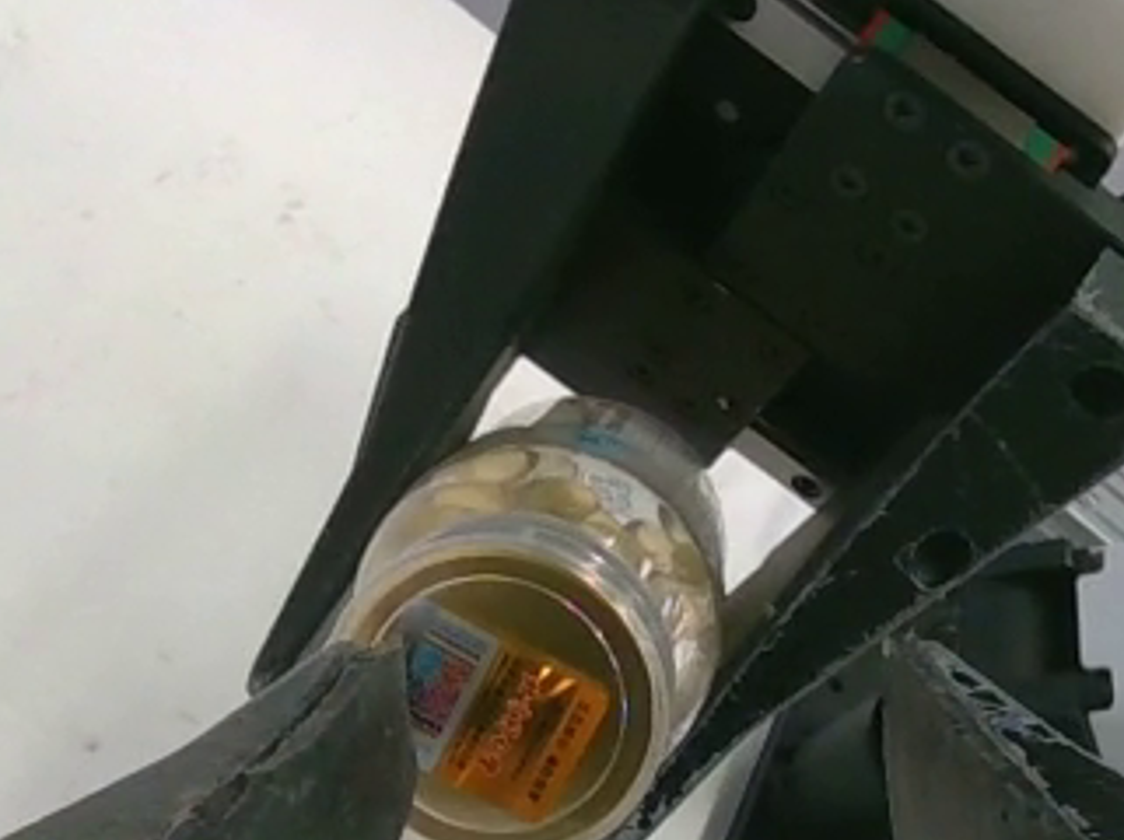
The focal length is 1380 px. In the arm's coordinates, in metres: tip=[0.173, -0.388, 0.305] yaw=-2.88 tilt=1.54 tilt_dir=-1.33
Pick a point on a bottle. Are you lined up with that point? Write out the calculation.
Bottle: pixel (547, 572)
Spot straight below the gripper: (621, 682)
Error right in the picture: about -0.011 m
Error up in the picture: about 0.009 m
Picture right, in the arm's axes = (cos(yaw), sin(yaw)) = (cos(-2.88), sin(-2.88)) = (-0.966, -0.259)
Picture up, in the arm's axes = (-sin(yaw), cos(yaw)) = (0.259, -0.966)
Move = error right * picture right + error up * picture up = -0.011 * (-0.966, -0.259) + 0.009 * (0.259, -0.966) = (0.013, -0.006) m
New position = tip + move = (0.173, -0.388) + (0.013, -0.006) = (0.186, -0.394) m
Length of the move = sqrt(0.013^2 + (-0.006)^2) = 0.014 m
Lined up (within 0.02 m)? 0.014 < 0.02, so yes
